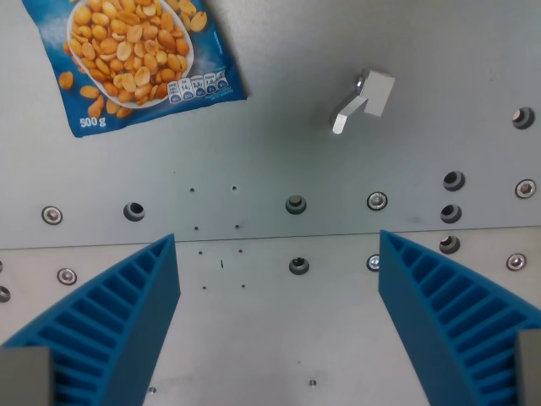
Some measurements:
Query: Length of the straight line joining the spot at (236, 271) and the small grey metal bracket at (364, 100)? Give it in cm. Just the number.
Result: 19.7
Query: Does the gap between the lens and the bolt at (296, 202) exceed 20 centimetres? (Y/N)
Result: Y
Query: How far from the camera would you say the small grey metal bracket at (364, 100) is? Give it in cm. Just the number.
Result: 39.7
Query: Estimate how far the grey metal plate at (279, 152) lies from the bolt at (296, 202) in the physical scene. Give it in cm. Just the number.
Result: 4.9
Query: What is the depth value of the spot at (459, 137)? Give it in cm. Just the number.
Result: 43.1
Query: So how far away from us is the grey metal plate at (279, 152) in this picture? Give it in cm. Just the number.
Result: 43.3
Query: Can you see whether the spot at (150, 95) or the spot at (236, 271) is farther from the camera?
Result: spot at (236, 271)
